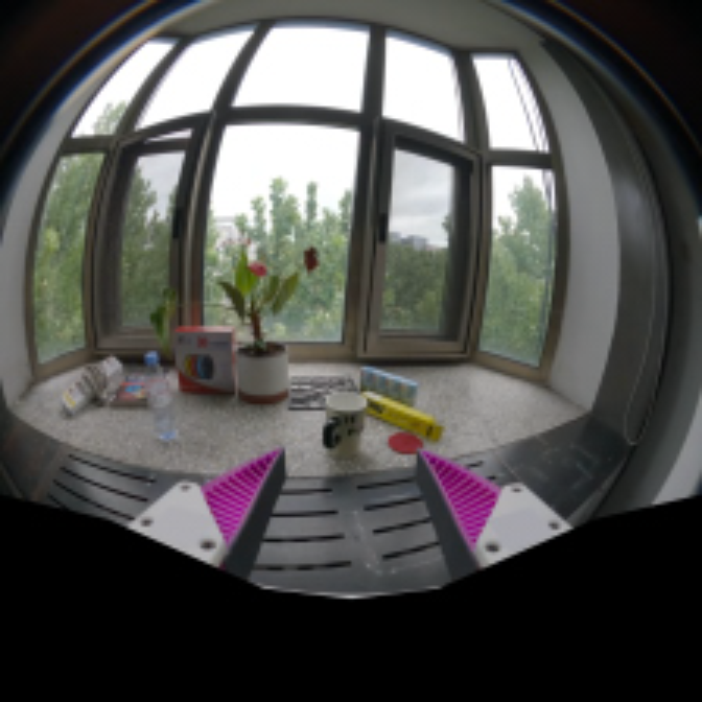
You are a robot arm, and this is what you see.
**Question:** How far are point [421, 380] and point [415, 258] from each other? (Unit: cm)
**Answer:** approximately 55.1 cm

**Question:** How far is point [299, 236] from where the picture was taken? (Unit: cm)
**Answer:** approximately 106.4 cm

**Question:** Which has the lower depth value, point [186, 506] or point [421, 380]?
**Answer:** point [186, 506]

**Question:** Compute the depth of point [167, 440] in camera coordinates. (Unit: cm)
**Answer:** approximately 53.7 cm

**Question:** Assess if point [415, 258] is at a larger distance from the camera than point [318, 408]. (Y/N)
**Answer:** Y

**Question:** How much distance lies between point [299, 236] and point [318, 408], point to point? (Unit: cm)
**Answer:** approximately 71.0 cm

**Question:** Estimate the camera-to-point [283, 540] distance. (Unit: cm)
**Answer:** approximately 35.8 cm

